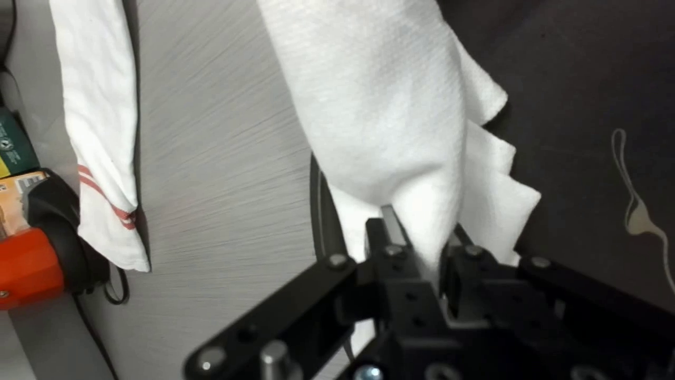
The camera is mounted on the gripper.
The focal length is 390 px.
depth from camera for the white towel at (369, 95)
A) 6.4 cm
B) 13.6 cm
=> B
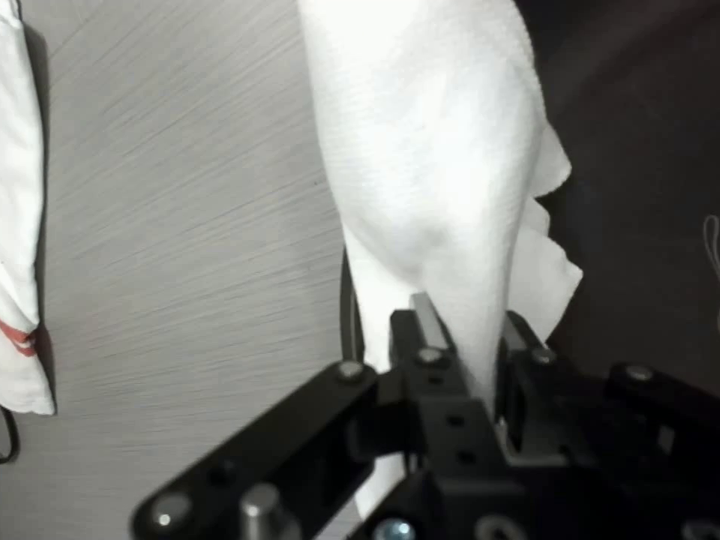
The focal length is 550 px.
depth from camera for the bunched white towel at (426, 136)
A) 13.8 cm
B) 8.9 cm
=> A
